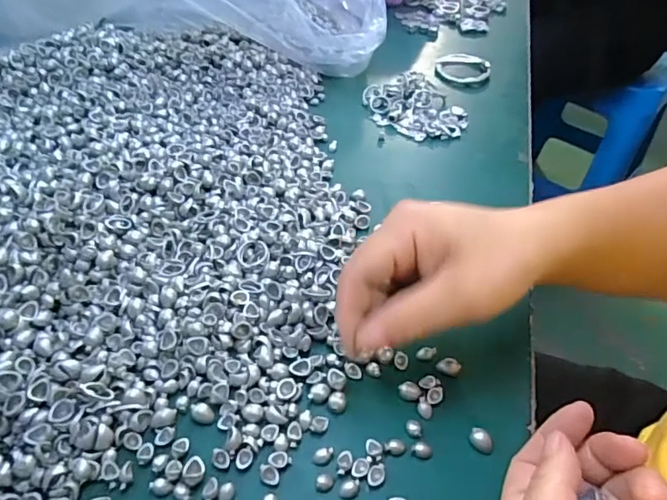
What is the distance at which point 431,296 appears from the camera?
0.789 ft

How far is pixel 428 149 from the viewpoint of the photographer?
0.456 meters

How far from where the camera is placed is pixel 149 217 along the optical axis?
345mm

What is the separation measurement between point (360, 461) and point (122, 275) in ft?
0.596

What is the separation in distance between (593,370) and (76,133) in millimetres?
457

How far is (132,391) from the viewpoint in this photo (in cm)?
26.1

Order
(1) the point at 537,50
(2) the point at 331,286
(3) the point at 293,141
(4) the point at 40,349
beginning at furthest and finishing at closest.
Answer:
(1) the point at 537,50 → (3) the point at 293,141 → (2) the point at 331,286 → (4) the point at 40,349

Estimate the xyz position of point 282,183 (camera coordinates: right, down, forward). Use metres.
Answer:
(-0.039, -0.050, 0.382)

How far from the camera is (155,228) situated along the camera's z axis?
0.343 m

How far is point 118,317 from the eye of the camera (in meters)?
0.291

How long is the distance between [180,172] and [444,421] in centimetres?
24.8

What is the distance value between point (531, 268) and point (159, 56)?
423 millimetres

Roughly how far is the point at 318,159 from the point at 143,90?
0.565 feet

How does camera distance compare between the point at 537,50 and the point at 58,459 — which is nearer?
the point at 58,459

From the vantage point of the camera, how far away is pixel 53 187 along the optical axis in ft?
1.115

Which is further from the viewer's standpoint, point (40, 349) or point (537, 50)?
point (537, 50)

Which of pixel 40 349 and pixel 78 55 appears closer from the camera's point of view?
pixel 40 349

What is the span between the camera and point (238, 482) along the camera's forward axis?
0.785 ft

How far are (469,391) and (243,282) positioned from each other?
0.148 metres

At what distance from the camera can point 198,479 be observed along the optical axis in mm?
234

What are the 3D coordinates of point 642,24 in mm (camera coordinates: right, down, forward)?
(594, -435, 985)

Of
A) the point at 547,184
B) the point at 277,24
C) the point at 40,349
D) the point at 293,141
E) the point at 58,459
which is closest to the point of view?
the point at 58,459

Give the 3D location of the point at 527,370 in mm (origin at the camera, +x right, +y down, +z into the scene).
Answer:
(115, 71, 301)
